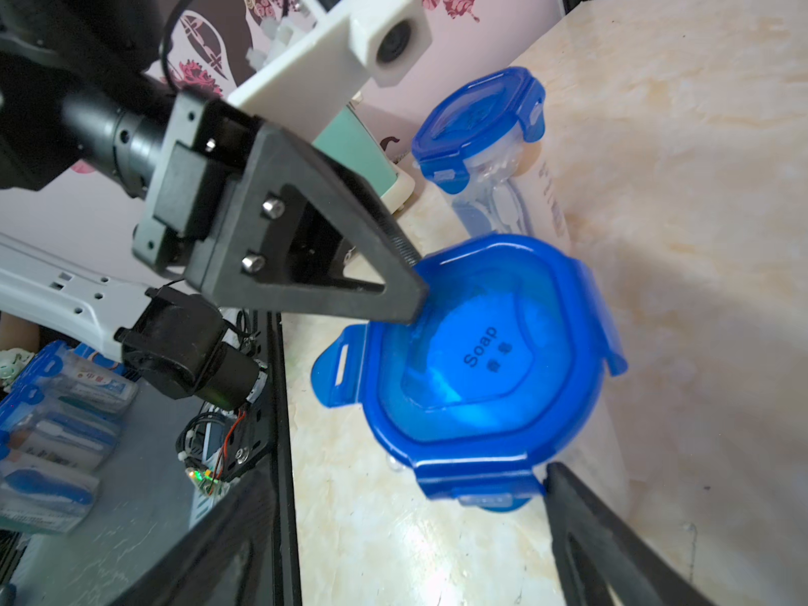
planar TCP move to the lid located at column 501, row 102: 5.6 centimetres right, 9.2 centimetres up
fingers to the lid located at column 501, row 102 forward along the gripper's pointing direction: 17.3 centimetres
